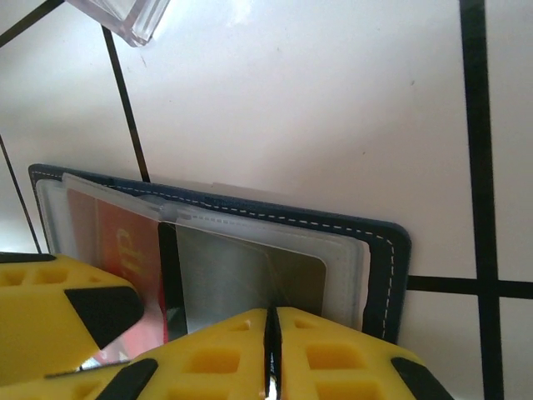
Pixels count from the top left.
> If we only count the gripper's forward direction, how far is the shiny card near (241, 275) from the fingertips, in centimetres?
0.9 centimetres
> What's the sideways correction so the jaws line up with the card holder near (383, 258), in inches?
Right 1.0 inches
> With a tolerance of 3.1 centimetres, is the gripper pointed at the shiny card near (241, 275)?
Yes
